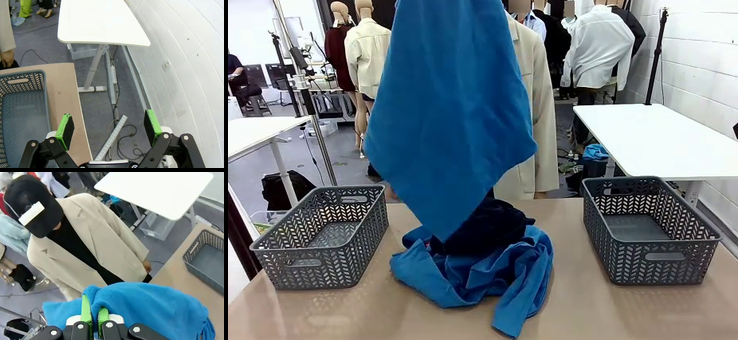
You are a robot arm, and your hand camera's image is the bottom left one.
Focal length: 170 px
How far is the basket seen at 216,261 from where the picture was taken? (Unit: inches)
33.1 in

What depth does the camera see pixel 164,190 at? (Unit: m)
1.318 m

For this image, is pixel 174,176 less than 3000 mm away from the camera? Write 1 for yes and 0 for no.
1

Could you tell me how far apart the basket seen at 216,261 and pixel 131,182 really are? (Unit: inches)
44.7 in

